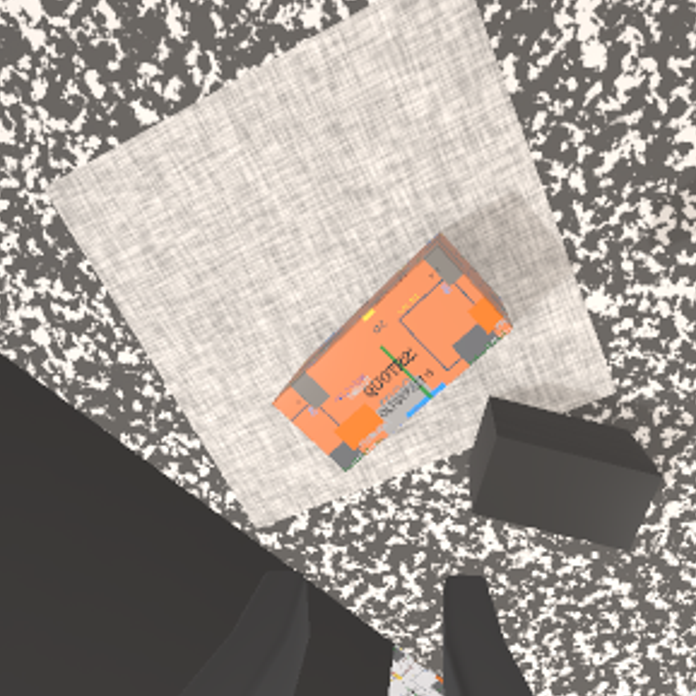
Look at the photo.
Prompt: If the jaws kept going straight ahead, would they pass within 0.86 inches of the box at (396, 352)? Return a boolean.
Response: true

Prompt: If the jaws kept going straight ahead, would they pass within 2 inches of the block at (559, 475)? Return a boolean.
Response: false

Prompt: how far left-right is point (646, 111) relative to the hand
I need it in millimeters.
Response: It's 138 millimeters right.

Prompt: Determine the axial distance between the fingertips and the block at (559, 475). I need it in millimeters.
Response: 188 millimeters ahead.

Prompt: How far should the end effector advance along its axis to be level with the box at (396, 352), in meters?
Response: That'd be 0.175 meters.

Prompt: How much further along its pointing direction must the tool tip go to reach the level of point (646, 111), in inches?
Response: Approximately 10.0 inches.

